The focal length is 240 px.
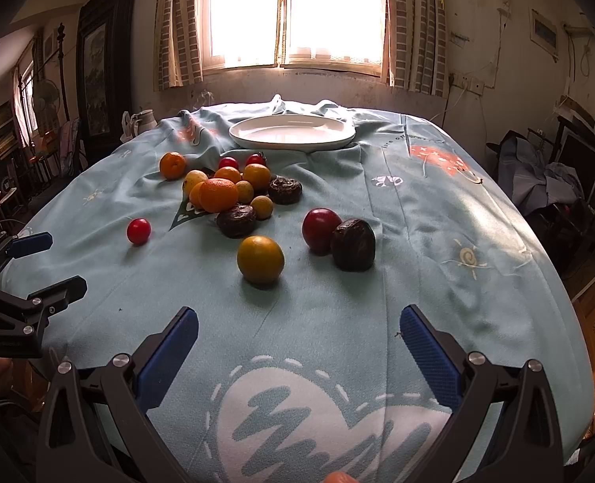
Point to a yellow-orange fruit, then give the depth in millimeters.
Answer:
(260, 259), 186 millimeters

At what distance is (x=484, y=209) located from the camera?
289 millimetres

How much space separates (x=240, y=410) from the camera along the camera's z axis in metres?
0.11

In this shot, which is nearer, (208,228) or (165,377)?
(165,377)

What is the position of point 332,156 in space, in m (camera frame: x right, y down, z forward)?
(0.056, -0.135, 0.366)

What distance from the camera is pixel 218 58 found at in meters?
1.08

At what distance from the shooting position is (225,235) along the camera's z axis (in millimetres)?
251

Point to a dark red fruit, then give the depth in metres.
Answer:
(321, 229), 0.216 metres

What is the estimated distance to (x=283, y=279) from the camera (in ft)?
0.67

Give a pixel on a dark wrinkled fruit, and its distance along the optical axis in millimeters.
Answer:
(353, 244), 197 millimeters

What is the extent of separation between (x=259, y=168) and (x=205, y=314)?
0.20 metres

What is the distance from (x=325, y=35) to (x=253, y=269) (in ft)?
4.27

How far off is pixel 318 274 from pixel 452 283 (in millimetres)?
124

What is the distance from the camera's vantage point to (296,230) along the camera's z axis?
0.844ft

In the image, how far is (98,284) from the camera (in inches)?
7.18

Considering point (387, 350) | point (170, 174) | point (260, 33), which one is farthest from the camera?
point (260, 33)

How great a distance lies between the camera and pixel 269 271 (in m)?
0.19

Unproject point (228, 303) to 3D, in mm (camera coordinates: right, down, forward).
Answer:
(-54, 49, 181)

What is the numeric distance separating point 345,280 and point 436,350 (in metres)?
0.13

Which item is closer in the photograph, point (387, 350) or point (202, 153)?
point (387, 350)
